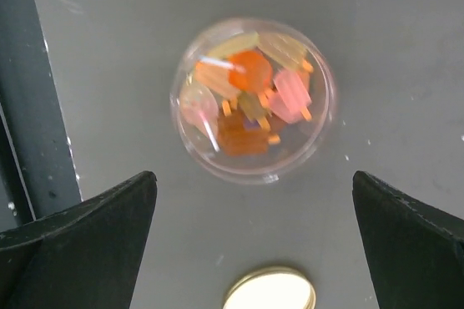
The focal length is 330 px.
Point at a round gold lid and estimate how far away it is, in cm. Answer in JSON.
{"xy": [273, 300], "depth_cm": 29.4}
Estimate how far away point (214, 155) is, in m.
0.23
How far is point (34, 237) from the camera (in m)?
0.08
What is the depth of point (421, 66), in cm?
23.6
